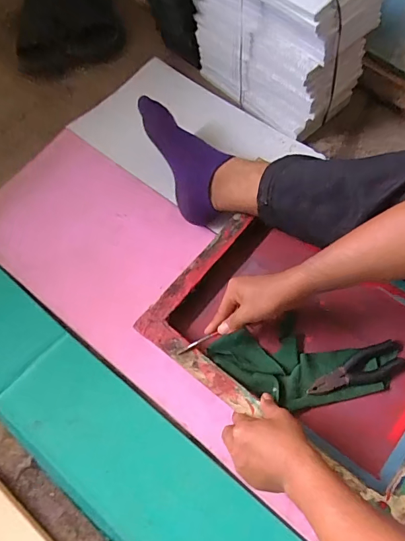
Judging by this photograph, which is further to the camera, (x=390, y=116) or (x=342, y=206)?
(x=390, y=116)

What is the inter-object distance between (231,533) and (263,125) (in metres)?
0.691

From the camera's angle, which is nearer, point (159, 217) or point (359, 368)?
point (359, 368)

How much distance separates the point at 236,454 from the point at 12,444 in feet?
1.176

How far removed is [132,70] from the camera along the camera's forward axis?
3.201 ft

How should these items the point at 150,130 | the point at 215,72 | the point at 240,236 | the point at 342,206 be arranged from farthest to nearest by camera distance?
1. the point at 215,72
2. the point at 150,130
3. the point at 240,236
4. the point at 342,206

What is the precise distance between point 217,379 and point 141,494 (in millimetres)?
188

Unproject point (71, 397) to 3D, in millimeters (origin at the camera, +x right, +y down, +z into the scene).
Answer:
(-188, 199, 641)

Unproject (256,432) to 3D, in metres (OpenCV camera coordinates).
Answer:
(0.072, 0.202, 0.468)

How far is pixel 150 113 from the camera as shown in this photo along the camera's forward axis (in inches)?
28.12

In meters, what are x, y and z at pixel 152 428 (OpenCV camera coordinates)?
(-0.065, 0.240, 0.596)

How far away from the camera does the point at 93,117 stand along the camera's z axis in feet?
2.735

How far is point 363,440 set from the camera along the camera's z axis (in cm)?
50.9

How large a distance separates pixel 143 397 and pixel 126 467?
99mm

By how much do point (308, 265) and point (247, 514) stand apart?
352 mm

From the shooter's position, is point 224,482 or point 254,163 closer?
point 224,482

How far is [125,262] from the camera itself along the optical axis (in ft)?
2.355

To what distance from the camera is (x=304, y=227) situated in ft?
1.899

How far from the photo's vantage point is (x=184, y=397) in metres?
0.604

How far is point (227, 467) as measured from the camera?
0.550 m

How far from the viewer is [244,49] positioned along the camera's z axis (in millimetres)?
728

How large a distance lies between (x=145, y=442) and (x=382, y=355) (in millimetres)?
374

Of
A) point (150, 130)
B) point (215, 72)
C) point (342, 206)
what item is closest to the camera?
point (342, 206)
